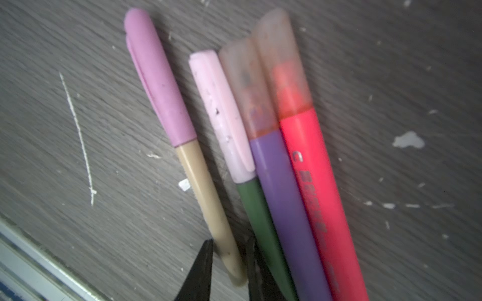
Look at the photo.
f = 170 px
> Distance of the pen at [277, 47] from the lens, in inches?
2.6 inches
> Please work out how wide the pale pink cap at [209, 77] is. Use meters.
0.014 meters
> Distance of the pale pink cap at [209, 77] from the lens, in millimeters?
71 millimeters
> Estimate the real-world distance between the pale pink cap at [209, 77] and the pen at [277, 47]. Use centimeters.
2.9 centimeters
